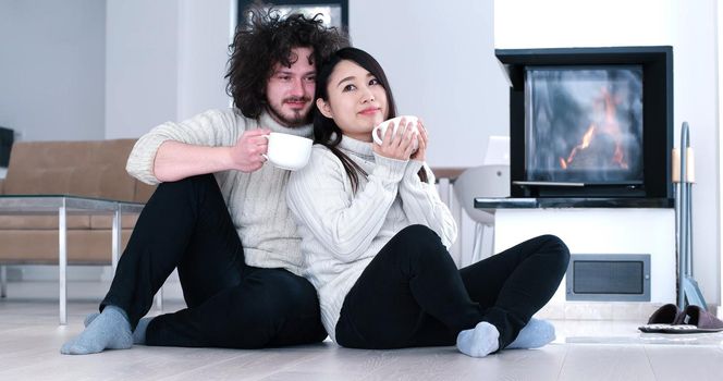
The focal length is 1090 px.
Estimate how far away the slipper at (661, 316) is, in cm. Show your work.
Edge pixels: (674, 303), (646, 332)
Real size parallel to the image plane: about 11.9 cm
Apparent size = sqrt((674 - 646)^2 + (332 - 303)^2) = 40 px
Depth = focal length * real size / apparent size = 1090 * 11.9 / 40 = 324.3 cm
